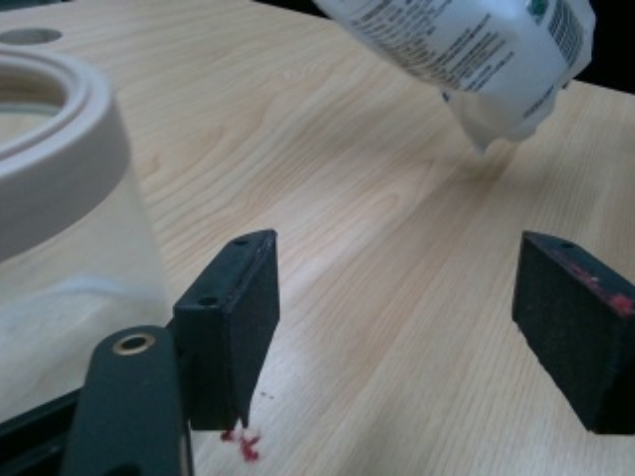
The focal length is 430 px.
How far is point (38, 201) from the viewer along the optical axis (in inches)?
3.30

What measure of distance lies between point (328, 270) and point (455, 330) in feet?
0.194

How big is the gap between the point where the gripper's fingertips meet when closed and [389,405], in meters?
0.057

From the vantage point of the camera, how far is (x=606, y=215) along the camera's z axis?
0.737 feet

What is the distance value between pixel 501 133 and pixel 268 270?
0.176 m

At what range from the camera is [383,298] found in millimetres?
178

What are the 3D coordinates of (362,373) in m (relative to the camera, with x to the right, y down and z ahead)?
(0.016, 0.048, 0.151)

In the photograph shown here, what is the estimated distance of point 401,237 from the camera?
20.8cm

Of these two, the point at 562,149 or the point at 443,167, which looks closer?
the point at 443,167

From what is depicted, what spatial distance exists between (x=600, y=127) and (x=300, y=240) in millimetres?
259

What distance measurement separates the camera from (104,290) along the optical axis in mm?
180

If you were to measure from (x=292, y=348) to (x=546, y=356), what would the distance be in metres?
0.095

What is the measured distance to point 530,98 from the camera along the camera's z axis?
0.201 meters

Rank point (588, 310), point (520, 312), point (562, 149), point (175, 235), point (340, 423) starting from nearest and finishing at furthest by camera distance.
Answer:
1. point (588, 310)
2. point (520, 312)
3. point (340, 423)
4. point (175, 235)
5. point (562, 149)

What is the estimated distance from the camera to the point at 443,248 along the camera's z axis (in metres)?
0.202

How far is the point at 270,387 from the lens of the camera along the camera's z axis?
0.147 m

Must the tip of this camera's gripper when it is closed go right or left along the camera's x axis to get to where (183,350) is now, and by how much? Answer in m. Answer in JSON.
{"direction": "left", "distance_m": 0.041}

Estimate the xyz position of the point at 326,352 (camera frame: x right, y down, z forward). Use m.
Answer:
(0.004, 0.042, 0.158)

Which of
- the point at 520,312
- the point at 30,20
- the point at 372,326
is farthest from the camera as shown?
the point at 30,20

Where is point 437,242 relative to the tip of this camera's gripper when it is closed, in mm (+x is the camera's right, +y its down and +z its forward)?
(39, -5, 93)

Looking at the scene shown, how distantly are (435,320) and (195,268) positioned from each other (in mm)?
103

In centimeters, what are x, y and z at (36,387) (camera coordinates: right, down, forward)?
(-9.1, 4.9, 14.7)

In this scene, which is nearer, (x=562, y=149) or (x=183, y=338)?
(x=183, y=338)

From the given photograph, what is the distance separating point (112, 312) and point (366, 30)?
0.499 feet

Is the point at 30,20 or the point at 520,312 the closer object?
the point at 520,312

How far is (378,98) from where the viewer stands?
334 millimetres

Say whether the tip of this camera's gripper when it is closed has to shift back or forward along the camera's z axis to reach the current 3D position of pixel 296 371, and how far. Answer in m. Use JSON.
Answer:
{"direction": "forward", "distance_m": 0.040}
